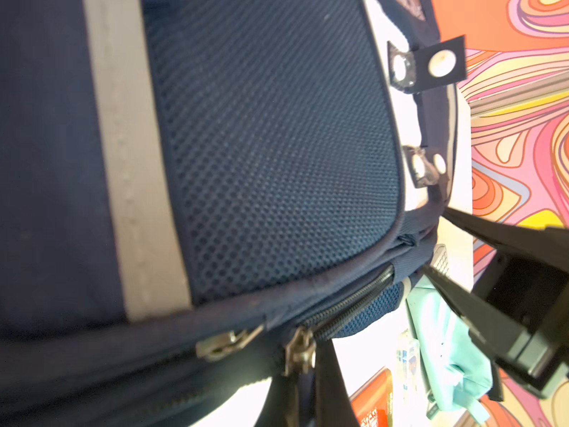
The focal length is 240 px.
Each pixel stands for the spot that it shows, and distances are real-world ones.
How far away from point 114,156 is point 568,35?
0.812 meters

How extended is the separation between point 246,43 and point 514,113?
0.880 m

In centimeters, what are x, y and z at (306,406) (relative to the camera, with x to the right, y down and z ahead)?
(0.6, 4.9, 6.5)

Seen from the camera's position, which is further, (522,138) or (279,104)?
(522,138)

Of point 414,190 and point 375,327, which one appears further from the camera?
point 375,327

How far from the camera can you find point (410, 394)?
1.099ft

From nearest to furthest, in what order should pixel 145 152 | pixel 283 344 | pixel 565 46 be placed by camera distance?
pixel 145 152
pixel 283 344
pixel 565 46

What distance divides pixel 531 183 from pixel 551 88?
0.740 feet

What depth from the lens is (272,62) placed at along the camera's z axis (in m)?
0.066

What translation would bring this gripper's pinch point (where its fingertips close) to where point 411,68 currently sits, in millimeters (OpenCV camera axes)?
(72, -130, 42)

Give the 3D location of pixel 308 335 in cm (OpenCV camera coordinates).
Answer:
(0.8, 3.8, 8.0)

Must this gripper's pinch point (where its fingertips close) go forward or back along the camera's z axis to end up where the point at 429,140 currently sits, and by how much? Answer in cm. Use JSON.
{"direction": "forward", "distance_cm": 5.8}

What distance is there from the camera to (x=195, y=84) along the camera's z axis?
56mm

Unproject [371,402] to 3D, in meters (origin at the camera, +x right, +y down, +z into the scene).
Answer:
(0.099, 0.200, 0.268)

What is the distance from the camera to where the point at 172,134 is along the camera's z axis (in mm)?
54

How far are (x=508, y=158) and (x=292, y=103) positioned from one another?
82.9cm

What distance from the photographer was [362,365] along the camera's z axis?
27.1cm

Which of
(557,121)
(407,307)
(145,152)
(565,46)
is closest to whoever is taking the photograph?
(145,152)

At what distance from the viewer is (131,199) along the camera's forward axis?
0.170 ft

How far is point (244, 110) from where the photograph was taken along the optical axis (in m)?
0.062

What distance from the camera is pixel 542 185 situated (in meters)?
0.562

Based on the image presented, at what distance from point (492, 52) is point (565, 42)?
0.131 m

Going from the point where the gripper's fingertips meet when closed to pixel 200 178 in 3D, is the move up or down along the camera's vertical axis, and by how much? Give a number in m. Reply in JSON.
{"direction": "up", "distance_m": 0.057}

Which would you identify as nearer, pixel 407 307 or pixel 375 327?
pixel 375 327

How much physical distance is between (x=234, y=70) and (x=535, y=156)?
0.840 m

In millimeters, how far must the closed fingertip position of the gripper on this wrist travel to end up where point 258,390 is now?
116

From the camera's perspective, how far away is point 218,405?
0.079 meters
